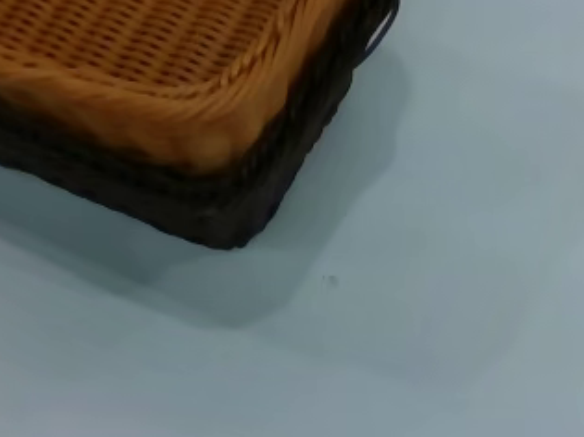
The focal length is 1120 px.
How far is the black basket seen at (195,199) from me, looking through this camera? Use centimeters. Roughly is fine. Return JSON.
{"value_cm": 48}
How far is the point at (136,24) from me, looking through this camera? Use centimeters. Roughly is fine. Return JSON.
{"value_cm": 64}
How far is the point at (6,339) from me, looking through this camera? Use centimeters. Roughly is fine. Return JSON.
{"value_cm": 54}
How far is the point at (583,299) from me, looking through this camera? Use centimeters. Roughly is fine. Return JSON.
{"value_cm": 56}
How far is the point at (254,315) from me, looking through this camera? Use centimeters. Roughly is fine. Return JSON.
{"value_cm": 55}
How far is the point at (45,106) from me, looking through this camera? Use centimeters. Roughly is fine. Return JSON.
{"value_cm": 48}
